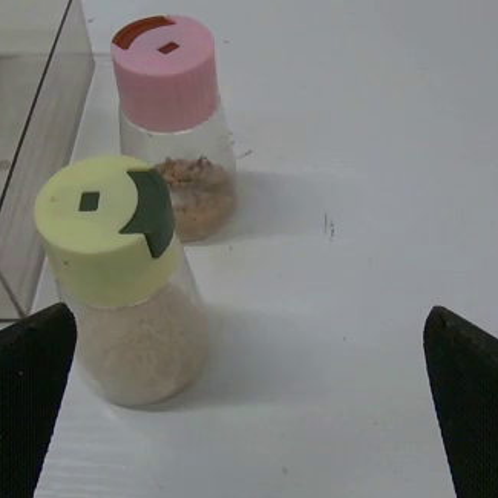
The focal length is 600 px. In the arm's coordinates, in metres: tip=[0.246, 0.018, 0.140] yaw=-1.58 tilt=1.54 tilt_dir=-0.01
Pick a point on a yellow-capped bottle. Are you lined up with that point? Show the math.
Yellow-capped bottle: pixel (120, 284)
Going straight down, the gripper lands at: (258, 484)
Offset right in the image ≈ -0.045 m
Offset up in the image ≈ 0.039 m
Image right, in the arm's axes = (cos(yaw), sin(yaw)) = (cos(-1.58), sin(-1.58)) = (-0.009, -1.000)
Image up, in the arm's axes = (-sin(yaw), cos(yaw)) = (1.000, -0.009)
Move = offset right × image right + offset up × image up = -0.045 × (-0.009, -1.000) + 0.039 × (1.000, -0.009) = (0.039, 0.045) m
Target = tip + move = (0.246, 0.018) + (0.039, 0.045) = (0.285, 0.063) m
Distance to move = √(0.039² + 0.045²) = 0.060 m
Lined up (within 0.02 m)? 0.060 ≥ 0.02, so no
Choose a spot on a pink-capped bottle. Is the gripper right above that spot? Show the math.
Pink-capped bottle: pixel (170, 123)
Going straight down, the gripper lands at: (258, 484)
Offset right in the image ≈ -0.040 m
Offset up in the image ≈ 0.135 m
Image right, in the arm's axes = (cos(yaw), sin(yaw)) = (cos(-1.58), sin(-1.58)) = (-0.009, -1.000)
Image up, in the arm's axes = (-sin(yaw), cos(yaw)) = (1.000, -0.009)
Move = offset right × image right + offset up × image up = -0.040 × (-0.009, -1.000) + 0.135 × (1.000, -0.009) = (0.135, 0.039) m
Target = tip + move = (0.246, 0.018) + (0.135, 0.039) = (0.381, 0.057) m
Distance to move = √(0.135² + 0.039²) = 0.141 m
Lined up (within 0.02 m)? 0.141 ≥ 0.02, so no
